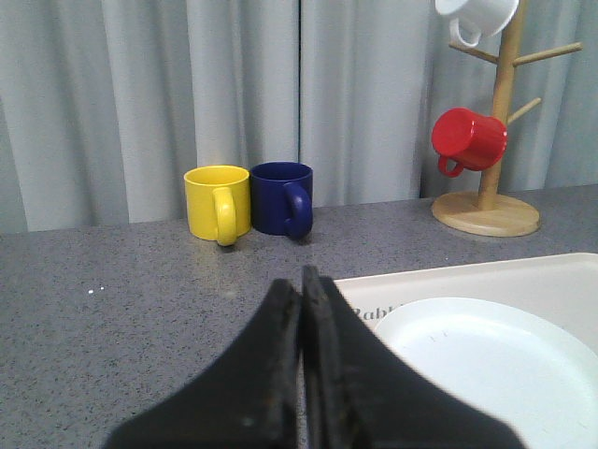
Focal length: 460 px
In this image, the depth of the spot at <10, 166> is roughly 63.9 centimetres.
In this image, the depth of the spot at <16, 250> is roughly 60.5 centimetres.
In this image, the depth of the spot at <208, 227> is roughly 61.6 centimetres.
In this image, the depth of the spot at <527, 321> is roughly 41.5 centimetres.
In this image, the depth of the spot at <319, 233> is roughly 64.4 centimetres.
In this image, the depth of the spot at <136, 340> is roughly 42.7 centimetres.
